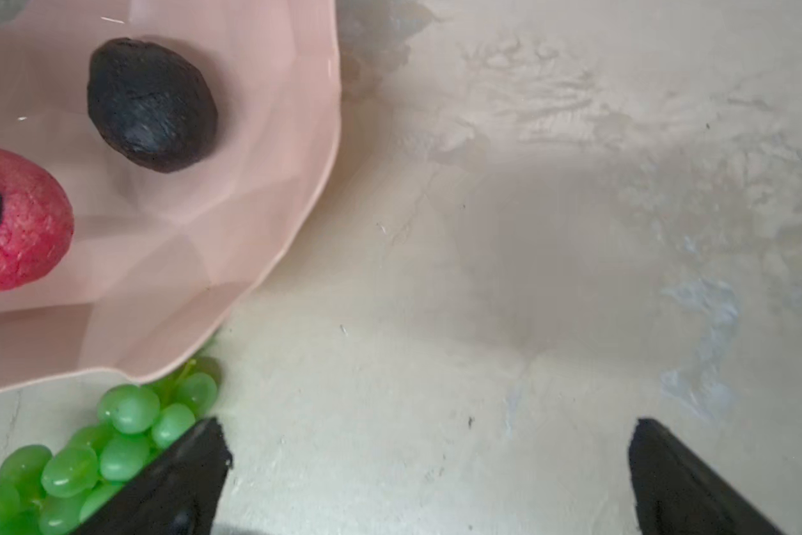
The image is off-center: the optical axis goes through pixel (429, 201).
Q: From the gripper's fingertips, what is the position of the avocado, in meters? Axes: x forward, y left, z up.
A: (0.122, 0.137, 0.100)
